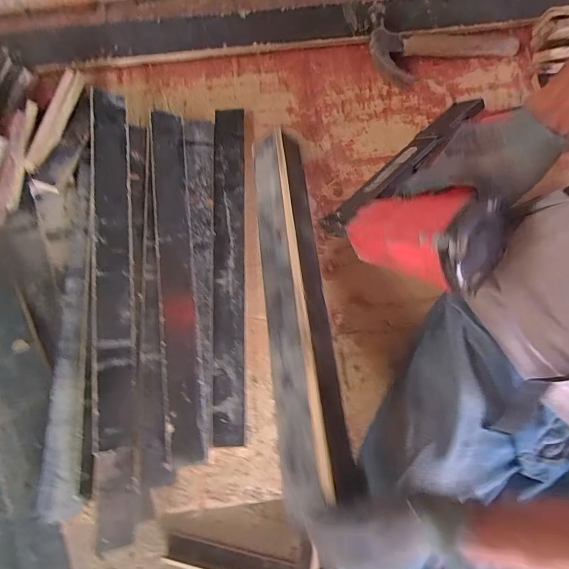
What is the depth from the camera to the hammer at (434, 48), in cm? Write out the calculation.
Edges: (368, 11), (519, 49)
True size across the line of sight ~ 25.3 cm
Size in pixels = sqrt((519 - 368)**2 + (49 - 11)**2) = 156 px
Focal length ~ 360 px
Depth = focal length * true size / size in pixels = 360 * 25.3 / 156 = 58.4 cm
